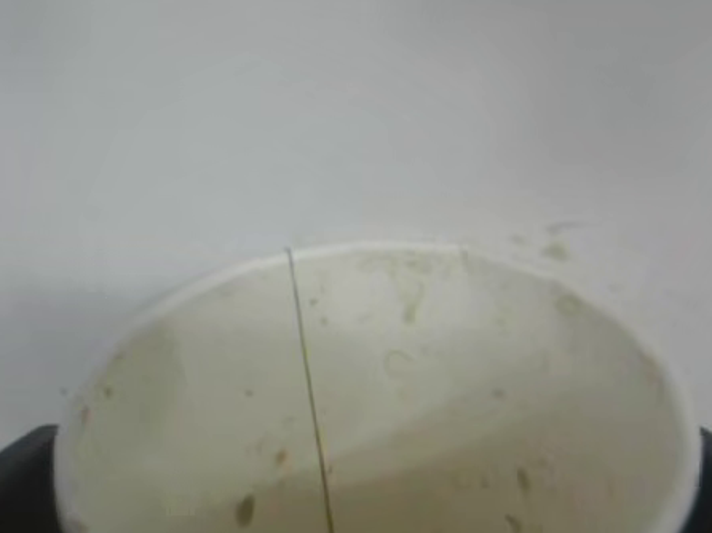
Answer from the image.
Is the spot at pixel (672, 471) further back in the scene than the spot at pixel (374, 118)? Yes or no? no
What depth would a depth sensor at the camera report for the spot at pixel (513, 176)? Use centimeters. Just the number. 17.5
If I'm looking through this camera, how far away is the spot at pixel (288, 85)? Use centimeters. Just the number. 17.9
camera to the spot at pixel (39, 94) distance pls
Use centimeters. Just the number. 18.8
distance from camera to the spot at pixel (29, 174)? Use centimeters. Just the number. 19.6
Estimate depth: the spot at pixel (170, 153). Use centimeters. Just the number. 18.8
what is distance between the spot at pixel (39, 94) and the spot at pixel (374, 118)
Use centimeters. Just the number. 7.6
